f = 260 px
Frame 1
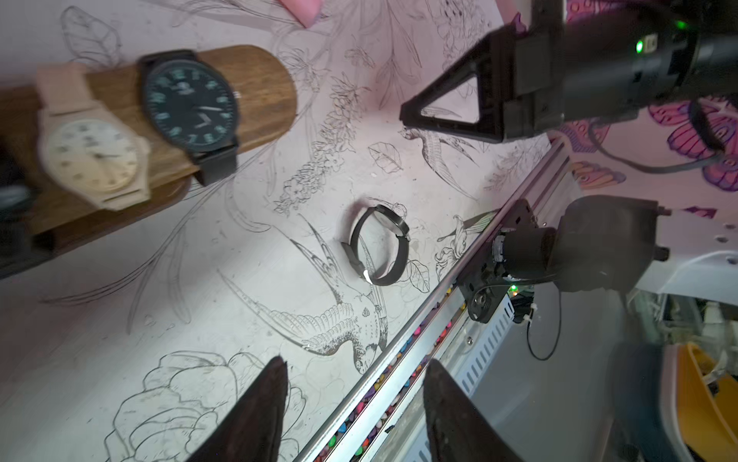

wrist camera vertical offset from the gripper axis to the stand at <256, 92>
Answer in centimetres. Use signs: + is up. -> +8.5
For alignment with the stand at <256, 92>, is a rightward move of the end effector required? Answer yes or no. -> No.
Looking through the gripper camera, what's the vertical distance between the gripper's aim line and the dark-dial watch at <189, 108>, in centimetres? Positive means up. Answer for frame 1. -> +7.9
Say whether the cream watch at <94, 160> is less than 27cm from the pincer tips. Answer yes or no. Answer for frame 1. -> Yes.
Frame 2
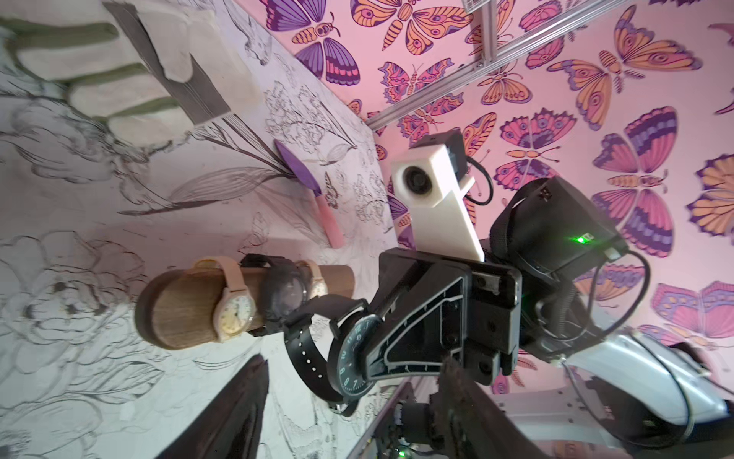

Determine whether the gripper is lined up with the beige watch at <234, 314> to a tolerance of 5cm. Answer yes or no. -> No.
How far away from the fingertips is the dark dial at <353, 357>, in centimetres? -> 3.9
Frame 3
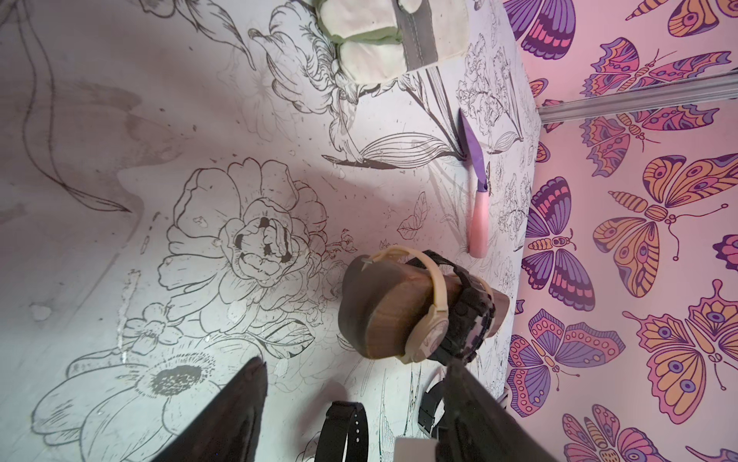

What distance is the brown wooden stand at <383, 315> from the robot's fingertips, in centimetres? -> 3.6
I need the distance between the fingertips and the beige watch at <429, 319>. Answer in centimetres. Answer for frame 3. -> 6.4
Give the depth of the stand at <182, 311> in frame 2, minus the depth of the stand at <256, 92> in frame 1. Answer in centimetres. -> 2.4
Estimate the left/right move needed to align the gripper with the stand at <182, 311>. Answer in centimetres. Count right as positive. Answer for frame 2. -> -11.3
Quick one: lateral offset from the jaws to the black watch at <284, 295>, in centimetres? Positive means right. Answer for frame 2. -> -6.3
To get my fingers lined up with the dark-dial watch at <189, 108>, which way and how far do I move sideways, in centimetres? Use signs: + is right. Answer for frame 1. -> -7.9
